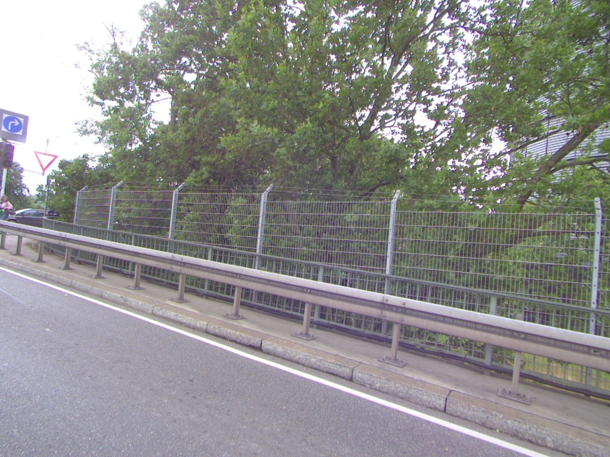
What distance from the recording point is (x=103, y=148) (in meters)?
18.2

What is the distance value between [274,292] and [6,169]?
4773 centimetres

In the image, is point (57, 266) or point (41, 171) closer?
point (57, 266)

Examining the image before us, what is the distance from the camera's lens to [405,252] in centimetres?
654

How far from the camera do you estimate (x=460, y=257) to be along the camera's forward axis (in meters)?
6.29

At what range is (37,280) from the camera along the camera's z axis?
306 inches

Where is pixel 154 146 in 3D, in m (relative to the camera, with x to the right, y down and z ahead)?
(-5.28, -2.79, 13.32)

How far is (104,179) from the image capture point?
1570 cm

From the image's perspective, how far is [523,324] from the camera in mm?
4438

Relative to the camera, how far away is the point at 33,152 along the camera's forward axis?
47.6ft

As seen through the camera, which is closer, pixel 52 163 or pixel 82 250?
pixel 82 250

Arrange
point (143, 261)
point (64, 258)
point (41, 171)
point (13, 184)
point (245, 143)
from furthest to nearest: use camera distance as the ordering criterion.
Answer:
point (13, 184) > point (41, 171) > point (64, 258) > point (245, 143) > point (143, 261)

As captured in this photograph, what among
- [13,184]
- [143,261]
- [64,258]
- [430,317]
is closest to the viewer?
[430,317]

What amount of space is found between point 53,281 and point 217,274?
418cm

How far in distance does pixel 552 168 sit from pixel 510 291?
128 inches

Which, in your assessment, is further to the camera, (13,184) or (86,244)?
(13,184)

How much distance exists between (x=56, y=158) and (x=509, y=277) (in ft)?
53.5

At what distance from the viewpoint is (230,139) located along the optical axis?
8.40 metres

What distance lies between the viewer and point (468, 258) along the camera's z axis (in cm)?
609

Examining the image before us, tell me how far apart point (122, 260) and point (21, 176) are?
4622 centimetres

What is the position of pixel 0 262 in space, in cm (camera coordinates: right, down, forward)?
(-752, 80, 927)

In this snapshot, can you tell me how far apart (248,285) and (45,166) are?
13205 millimetres

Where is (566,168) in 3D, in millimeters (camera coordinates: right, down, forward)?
(5163, -1142, 7467)
